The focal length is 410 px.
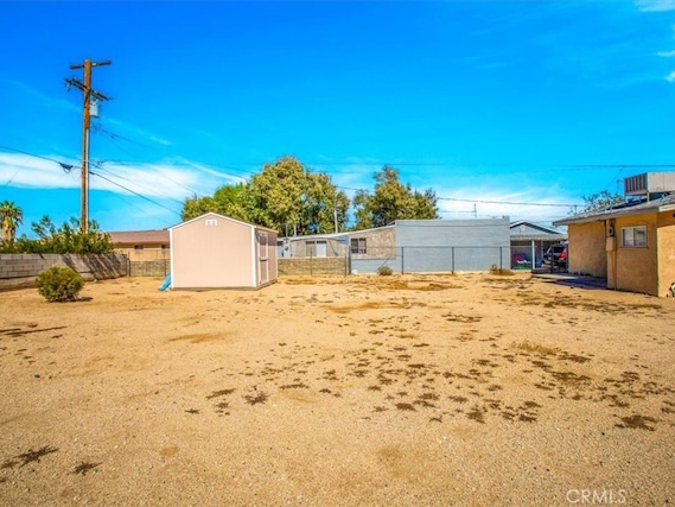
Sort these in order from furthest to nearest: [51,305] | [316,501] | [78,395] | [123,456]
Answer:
[51,305], [78,395], [123,456], [316,501]

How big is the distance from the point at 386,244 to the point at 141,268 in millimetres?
16312

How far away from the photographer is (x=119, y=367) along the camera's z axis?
546 cm

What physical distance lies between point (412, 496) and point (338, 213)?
1670 inches

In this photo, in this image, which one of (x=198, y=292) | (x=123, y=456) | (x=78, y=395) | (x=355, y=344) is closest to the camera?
(x=123, y=456)

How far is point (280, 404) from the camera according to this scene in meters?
4.09

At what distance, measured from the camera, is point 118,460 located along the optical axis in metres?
3.00

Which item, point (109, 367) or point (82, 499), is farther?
point (109, 367)

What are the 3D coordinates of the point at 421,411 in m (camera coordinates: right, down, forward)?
(0.79, 1.48, 3.86)

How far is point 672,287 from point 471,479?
41.3 ft

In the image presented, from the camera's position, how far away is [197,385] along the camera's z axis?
15.4 ft

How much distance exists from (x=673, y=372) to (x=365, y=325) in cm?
480

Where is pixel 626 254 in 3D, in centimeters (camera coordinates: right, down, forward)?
(942, 4, 1356)

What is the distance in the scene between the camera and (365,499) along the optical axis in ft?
8.32

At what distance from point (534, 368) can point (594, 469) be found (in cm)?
240

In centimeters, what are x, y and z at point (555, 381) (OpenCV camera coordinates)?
(245, 144, 466)

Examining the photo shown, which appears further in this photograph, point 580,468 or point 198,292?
point 198,292

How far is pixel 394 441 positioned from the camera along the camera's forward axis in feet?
10.8

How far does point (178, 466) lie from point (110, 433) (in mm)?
933

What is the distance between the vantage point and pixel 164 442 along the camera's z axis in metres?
3.28

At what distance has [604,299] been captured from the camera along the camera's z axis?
11.7 meters

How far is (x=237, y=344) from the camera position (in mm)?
6730

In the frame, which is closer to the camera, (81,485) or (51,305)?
(81,485)
